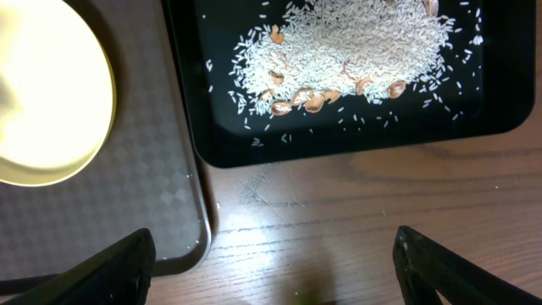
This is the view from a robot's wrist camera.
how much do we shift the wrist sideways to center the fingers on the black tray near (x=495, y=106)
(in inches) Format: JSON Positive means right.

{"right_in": 8.1}

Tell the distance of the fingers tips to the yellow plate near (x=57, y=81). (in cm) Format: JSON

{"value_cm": 29.1}

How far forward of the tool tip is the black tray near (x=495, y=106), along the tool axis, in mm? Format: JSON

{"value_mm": 172}

